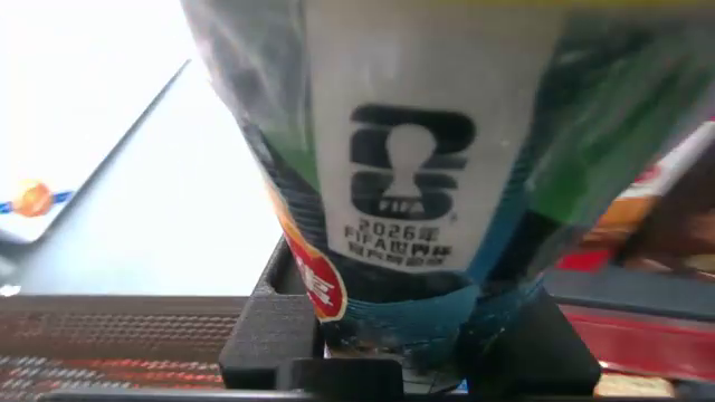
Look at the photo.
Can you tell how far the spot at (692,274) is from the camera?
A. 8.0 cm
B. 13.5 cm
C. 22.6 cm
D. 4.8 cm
C

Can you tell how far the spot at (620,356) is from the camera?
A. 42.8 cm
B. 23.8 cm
B

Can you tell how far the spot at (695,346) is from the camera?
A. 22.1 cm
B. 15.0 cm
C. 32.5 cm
A

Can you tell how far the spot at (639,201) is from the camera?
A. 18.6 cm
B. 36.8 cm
A

